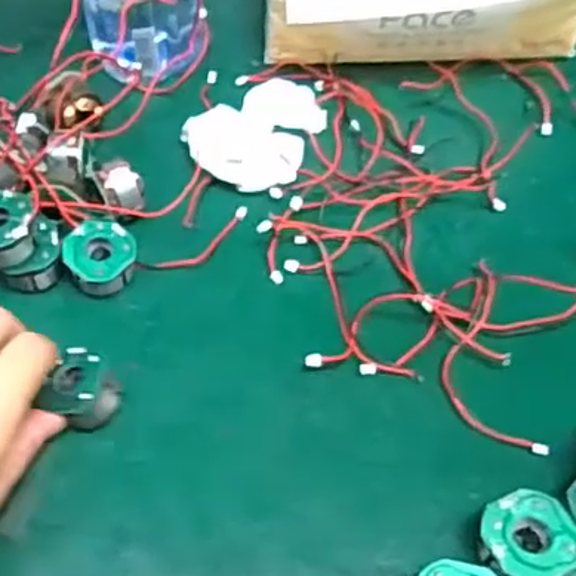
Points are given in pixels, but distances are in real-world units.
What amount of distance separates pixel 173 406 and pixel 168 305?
5.4 cm

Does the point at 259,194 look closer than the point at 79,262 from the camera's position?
No

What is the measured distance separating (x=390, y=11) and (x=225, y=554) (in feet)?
0.908

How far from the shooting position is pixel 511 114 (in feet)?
1.430

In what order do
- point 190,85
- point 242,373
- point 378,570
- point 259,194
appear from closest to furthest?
1. point 378,570
2. point 242,373
3. point 259,194
4. point 190,85

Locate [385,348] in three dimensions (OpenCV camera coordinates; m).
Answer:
(0.040, 0.026, 0.357)

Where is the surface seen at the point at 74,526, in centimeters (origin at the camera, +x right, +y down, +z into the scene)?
(-8.4, 9.4, 31.1)

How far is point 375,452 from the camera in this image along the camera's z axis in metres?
0.332

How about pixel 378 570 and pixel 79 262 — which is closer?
pixel 378 570

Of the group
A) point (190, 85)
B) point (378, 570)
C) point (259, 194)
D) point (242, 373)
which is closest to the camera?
point (378, 570)

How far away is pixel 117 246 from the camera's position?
1.195 feet

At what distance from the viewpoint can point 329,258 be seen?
1.251ft

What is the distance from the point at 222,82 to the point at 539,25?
164mm

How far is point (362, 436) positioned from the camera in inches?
13.19

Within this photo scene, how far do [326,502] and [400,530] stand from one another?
29 millimetres

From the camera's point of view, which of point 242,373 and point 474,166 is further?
point 474,166

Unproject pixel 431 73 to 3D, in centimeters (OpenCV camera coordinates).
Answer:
(7.4, -11.4, 45.8)

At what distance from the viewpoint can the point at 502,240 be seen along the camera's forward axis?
0.397 metres

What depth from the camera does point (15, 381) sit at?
27.1 centimetres

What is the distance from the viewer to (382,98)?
44.7 cm

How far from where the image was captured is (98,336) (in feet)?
1.174

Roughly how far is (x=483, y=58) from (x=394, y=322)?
0.596 feet

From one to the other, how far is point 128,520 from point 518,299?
0.627 feet
